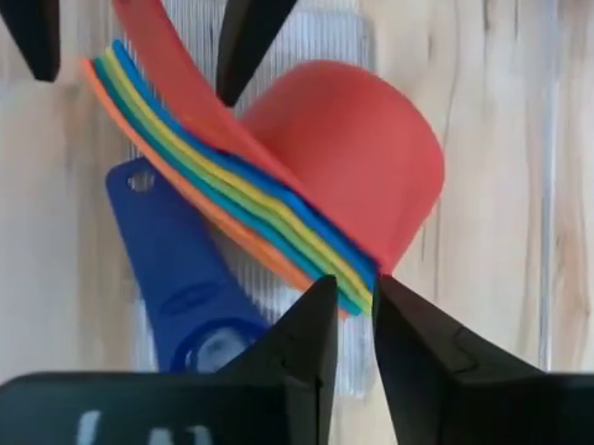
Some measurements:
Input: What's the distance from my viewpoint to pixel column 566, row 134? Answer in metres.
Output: 0.240 m
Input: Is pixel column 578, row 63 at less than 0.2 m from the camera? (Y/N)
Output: N
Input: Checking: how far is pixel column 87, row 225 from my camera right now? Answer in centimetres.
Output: 18.4 cm
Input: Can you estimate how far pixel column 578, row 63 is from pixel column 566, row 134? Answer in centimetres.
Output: 4.7 cm
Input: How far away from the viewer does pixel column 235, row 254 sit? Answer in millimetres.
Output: 195 mm
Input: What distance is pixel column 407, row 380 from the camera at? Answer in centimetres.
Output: 7.4 cm
